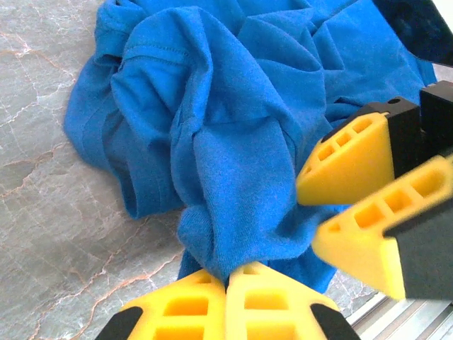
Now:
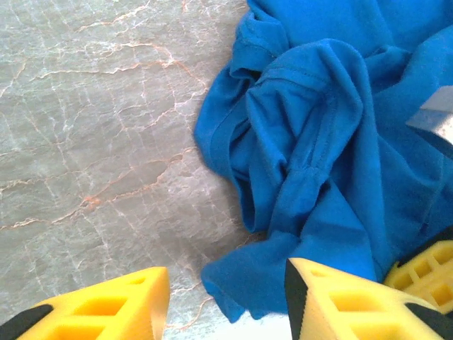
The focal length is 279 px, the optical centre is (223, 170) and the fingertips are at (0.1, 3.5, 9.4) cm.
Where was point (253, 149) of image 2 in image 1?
[128, 136]
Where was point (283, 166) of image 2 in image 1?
[164, 143]
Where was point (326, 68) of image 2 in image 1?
[181, 33]
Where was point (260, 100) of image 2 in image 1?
[126, 84]
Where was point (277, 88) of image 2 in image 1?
[139, 66]
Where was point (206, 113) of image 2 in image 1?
[76, 105]
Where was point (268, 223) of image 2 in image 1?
[154, 204]
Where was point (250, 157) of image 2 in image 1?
[125, 145]
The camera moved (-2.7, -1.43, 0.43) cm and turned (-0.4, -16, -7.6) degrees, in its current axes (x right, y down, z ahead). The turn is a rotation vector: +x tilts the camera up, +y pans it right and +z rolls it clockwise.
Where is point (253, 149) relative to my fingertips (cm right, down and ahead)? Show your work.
Same point in image 1: (128, 136)
Lens distortion: small
With the camera's turn undone = (128, 136) rotated by (0.4, 16, 7.6) degrees = (214, 129)
Shift in x = 214 - 253 = -39 px
Pixels from centre = 214 - 223 = -9 px
Depth = (focal length × move right - pixels from centre × move ahead) / shift = (279 × (-2.7) - (-9) × 0.43) / (-39) = (-753.3 - (-3.87)) / (-39) = -749.43 / (-39) = 19.2 cm
Right of the camera = (x - centre x) × depth / focal length = (253 - 223) × 19.2 / 279 = 2.1 cm
Down from the camera = (y - centre y) × depth / focal length = (149 - 170) × 19.2 / 279 = -1.4 cm
From the fingertips = (right, down, depth) - fingertips = (2.1, -1.4, 19.2) - (0.1, 3.5, 9.4) = (2.0, -4.9, 9.8) cm
Between the fingers? no
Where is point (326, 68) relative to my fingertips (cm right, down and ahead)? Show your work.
Same point in image 1: (181, 33)
Lens distortion: small
With the camera's turn undone = (181, 33) rotated by (0.4, 16, 7.6) degrees = (278, 31)
Shift in x = 278 - 326 = -48 px
Pixels from centre = 278 - 223 = 55 px
Depth = (focal length × move right - pixels from centre × move ahead) / shift = (279 × (-2.7) - 55 × 0.43) / (-48) = (-753.3 - 23.65) / (-48) = -776.95 / (-48) = 16.2 cm
Right of the camera = (x - centre x) × depth / focal length = (326 - 223) × 16.2 / 279 = 6.0 cm
Down from the camera = (y - centre y) × depth / focal length = (68 - 170) × 16.2 / 279 = -5.9 cm
From the fingertips = (right, down, depth) - fingertips = (6.0, -5.9, 16.2) - (0.1, 3.5, 9.4) = (5.9, -9.4, 6.8) cm
Between the fingers? no
